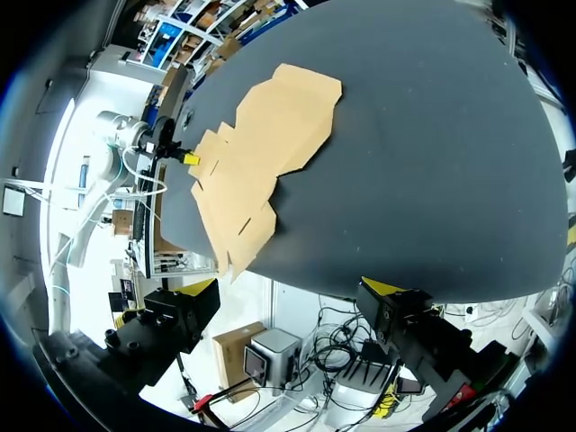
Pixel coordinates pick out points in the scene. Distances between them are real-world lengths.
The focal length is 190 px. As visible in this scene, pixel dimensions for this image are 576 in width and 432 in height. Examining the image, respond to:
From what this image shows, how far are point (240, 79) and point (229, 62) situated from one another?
0.710 ft

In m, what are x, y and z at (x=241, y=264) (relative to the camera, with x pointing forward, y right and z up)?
(0.300, -0.081, -0.078)

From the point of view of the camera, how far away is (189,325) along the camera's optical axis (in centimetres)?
6.7

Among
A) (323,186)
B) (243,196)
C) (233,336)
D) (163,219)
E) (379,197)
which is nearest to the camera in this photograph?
(379,197)

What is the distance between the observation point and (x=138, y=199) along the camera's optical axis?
3.635 ft

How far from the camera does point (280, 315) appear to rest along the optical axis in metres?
1.104

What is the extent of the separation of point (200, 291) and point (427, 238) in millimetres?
202

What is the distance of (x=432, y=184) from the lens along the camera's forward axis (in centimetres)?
15.8

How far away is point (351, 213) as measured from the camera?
0.701 feet

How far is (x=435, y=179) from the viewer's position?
0.511 ft

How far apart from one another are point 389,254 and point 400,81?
0.743ft

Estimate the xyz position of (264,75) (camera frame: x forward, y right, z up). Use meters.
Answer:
(0.349, -0.061, 0.329)

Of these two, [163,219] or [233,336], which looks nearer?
[163,219]

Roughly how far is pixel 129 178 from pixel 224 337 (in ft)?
9.115

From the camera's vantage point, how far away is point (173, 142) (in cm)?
41.7

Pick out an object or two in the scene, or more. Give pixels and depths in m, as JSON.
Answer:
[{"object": "box", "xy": [261, 144], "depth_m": 0.321}]

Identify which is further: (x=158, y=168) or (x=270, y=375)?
(x=158, y=168)

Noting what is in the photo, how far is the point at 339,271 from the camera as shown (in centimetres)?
21.6
